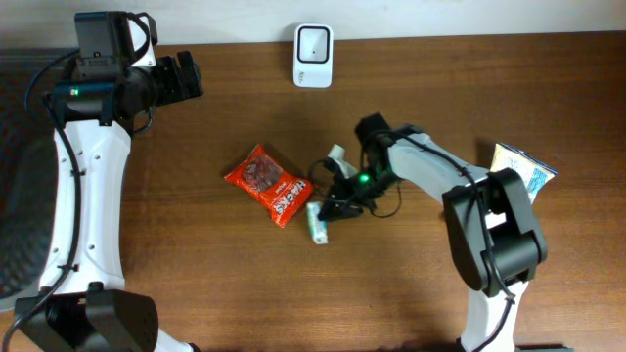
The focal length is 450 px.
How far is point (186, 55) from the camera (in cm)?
66.0
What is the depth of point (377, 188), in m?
0.788
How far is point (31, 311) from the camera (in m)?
0.400
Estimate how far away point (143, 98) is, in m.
0.582
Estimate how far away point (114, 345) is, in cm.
43.8
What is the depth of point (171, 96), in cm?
65.4
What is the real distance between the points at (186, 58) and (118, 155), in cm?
23.7
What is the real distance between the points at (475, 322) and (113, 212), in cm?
49.1
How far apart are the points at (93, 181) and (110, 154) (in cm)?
3.5
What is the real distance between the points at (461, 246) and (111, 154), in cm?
40.4
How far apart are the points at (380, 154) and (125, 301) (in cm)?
43.1
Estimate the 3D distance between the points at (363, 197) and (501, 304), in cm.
30.7
